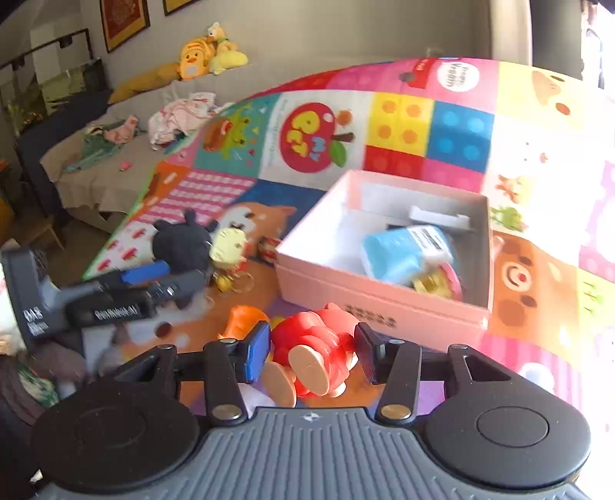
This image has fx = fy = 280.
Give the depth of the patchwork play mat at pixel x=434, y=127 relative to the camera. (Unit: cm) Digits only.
37.2
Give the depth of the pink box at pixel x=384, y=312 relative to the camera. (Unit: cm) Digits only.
23.7
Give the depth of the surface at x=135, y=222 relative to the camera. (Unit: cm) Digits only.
49.3
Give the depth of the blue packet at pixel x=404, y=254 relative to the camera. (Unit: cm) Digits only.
27.7
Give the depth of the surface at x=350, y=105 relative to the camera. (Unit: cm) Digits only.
42.7
